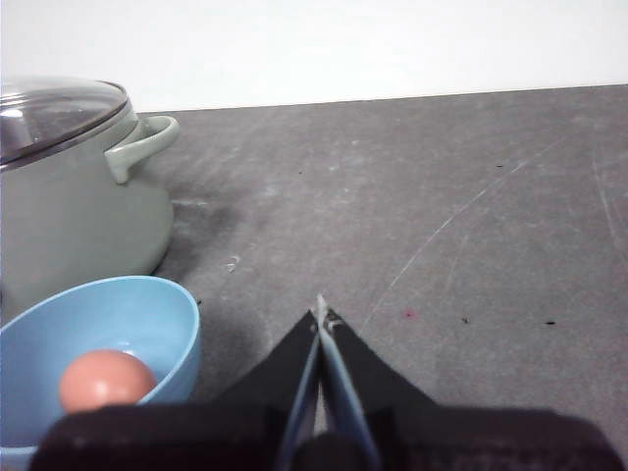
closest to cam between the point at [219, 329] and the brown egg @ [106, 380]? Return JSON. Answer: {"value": "brown egg @ [106, 380]"}
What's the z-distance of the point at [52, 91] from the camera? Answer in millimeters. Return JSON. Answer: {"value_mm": 403}
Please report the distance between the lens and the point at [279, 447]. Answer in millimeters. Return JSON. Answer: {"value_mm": 68}
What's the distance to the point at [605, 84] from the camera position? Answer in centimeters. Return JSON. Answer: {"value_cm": 67.5}
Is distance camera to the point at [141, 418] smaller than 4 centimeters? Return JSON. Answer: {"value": false}
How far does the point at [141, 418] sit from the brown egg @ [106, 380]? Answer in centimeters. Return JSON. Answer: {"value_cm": 21.1}
